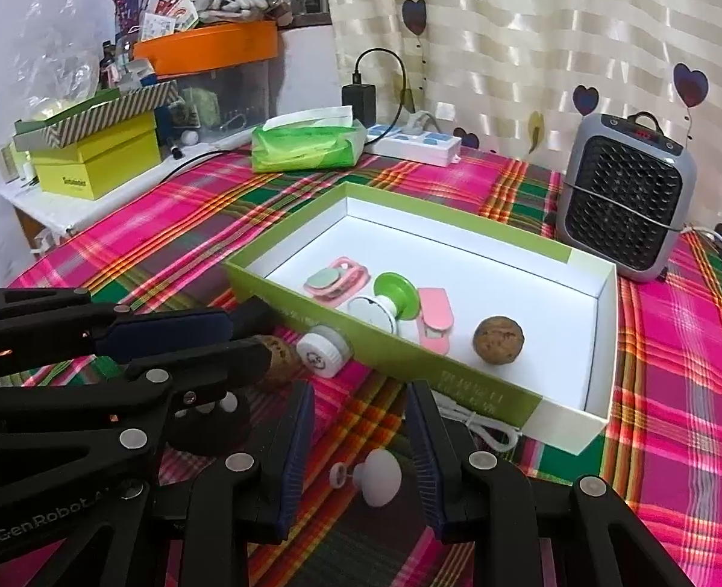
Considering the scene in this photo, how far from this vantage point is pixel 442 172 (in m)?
0.438

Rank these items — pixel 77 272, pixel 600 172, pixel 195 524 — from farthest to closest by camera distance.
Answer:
pixel 77 272, pixel 600 172, pixel 195 524

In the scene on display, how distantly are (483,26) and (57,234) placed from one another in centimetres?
67.5

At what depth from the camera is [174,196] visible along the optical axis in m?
0.401

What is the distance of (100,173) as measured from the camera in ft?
1.374

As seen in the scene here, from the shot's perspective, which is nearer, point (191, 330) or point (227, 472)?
point (227, 472)

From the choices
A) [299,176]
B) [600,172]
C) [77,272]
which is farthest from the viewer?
[299,176]

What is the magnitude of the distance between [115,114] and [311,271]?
0.408m

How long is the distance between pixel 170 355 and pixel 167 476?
9.2 cm

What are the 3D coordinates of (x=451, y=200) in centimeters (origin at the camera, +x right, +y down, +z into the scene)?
(9.4, -9.7, 37.3)

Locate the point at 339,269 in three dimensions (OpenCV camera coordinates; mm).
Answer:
(-14, -16, 248)

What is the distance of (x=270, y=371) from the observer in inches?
7.07

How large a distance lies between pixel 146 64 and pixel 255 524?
2.436 feet

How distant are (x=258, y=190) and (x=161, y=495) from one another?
0.375 m

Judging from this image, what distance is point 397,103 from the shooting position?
1.774 ft

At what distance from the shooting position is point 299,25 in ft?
1.873

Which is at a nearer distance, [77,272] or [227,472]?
[227,472]

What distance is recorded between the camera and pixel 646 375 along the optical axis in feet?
0.632

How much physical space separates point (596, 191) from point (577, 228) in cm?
3.8

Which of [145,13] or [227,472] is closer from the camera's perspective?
[227,472]

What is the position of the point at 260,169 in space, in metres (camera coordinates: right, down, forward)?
(-0.124, -0.154, 0.428)

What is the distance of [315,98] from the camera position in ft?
2.131

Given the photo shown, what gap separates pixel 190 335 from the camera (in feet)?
0.447
